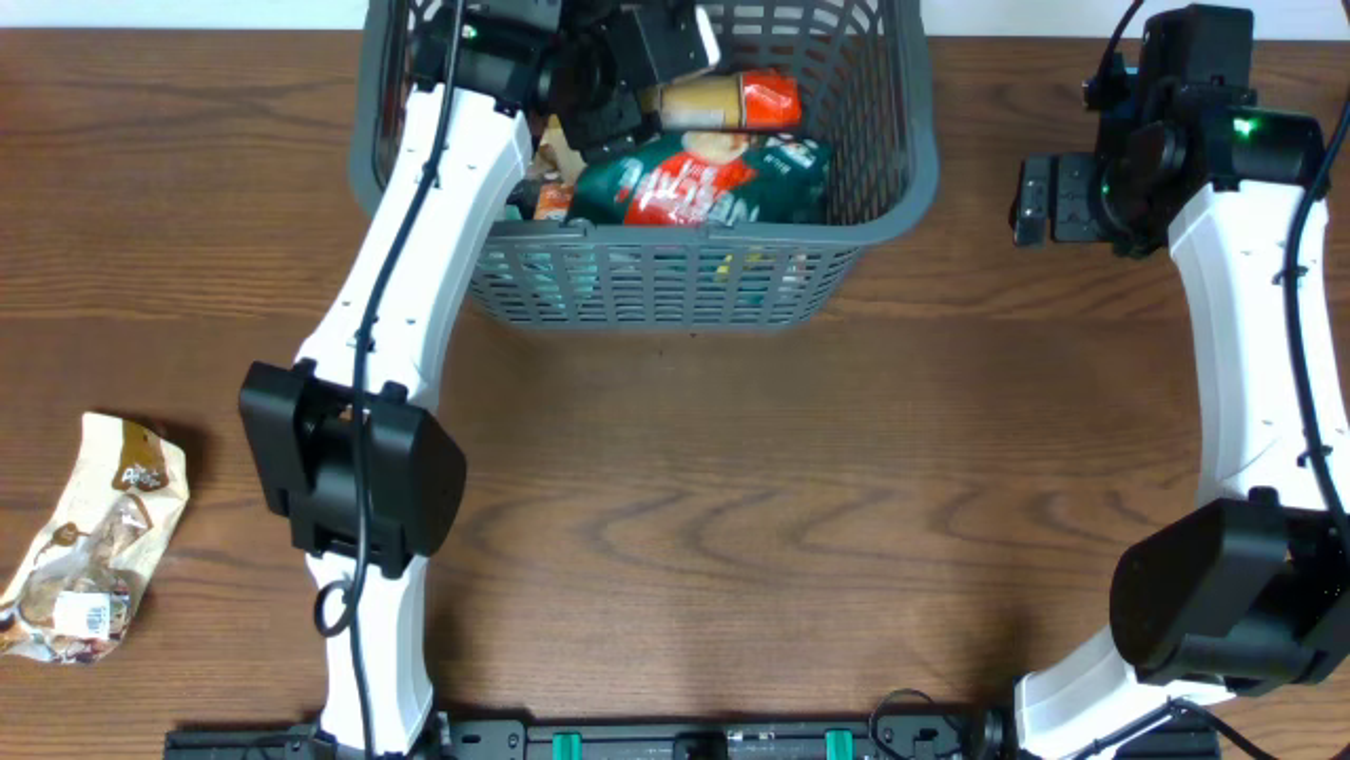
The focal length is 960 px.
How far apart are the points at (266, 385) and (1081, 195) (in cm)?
56.2
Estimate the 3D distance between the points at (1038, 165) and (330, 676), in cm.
61.7
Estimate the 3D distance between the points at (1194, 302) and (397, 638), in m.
0.507
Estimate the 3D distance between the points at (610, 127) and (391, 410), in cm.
32.6
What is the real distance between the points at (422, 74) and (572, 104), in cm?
15.0
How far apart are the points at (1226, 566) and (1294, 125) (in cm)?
25.3
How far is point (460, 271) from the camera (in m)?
0.530
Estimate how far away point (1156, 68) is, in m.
0.600
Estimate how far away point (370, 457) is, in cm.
47.1
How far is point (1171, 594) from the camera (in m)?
0.466
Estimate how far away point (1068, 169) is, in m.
0.701
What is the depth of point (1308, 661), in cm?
47.0
